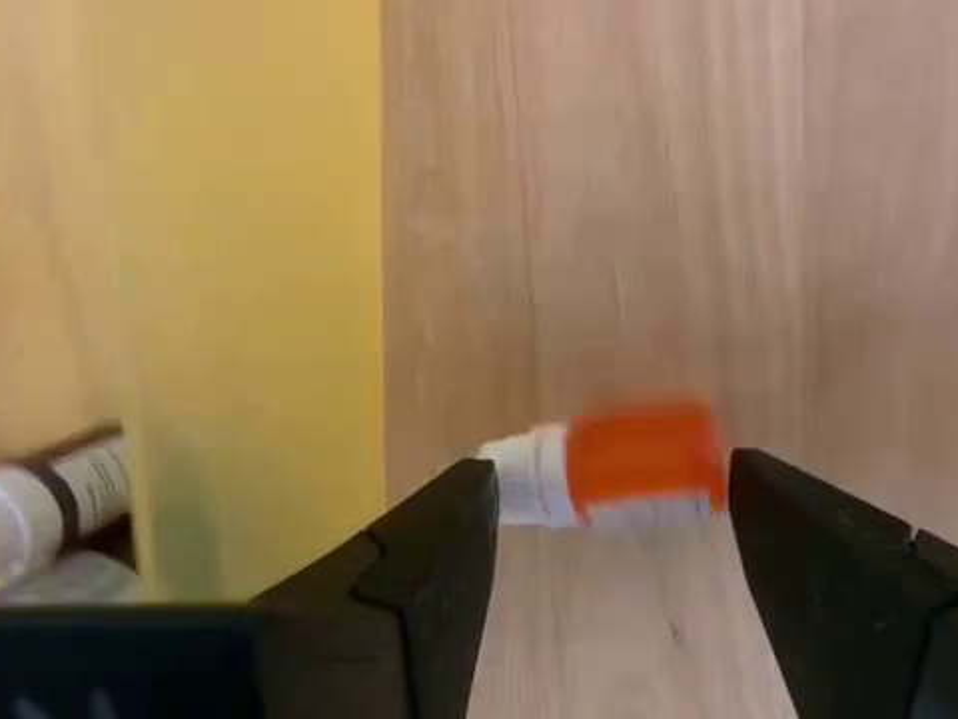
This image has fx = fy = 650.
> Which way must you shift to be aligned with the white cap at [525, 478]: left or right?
To reach the white cap at [525, 478], the hand has to go left.
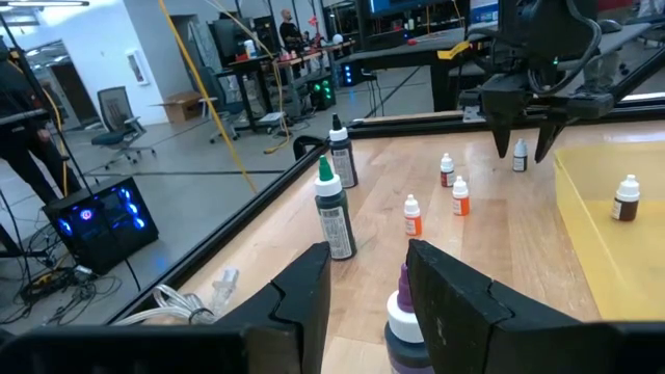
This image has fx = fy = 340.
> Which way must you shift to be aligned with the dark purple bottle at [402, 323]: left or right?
To reach the dark purple bottle at [402, 323], the hand has to go right.
